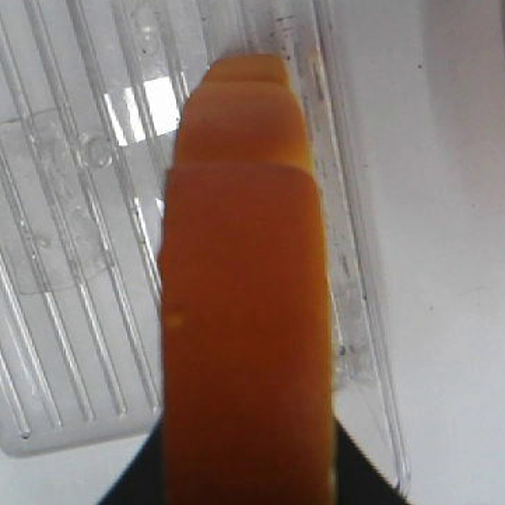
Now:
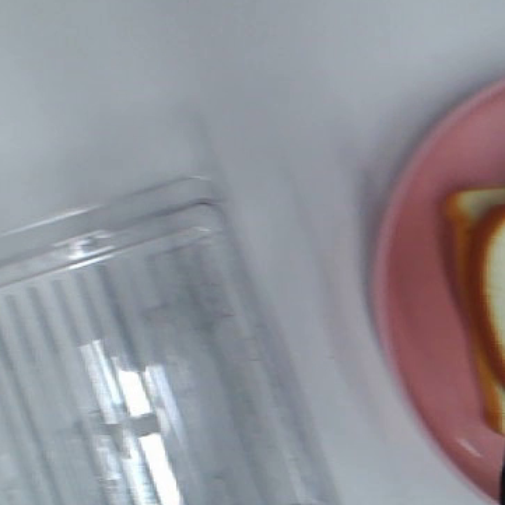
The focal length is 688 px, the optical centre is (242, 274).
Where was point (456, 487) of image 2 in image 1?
out of view
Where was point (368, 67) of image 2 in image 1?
out of view
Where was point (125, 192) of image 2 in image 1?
out of view
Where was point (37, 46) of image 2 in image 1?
out of view
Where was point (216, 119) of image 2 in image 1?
out of view
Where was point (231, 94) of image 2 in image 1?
out of view
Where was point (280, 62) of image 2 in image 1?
out of view
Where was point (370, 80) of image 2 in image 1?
out of view
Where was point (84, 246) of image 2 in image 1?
out of view
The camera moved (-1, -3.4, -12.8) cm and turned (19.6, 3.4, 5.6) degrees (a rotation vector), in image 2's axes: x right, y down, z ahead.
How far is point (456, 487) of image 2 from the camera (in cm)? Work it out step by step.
Match in image 1: out of view, so can't triangulate
Estimated depth ≈ 33.0 cm
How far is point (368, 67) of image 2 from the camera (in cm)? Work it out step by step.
Match in image 1: out of view, so can't triangulate
Estimated depth ≈ 32.6 cm
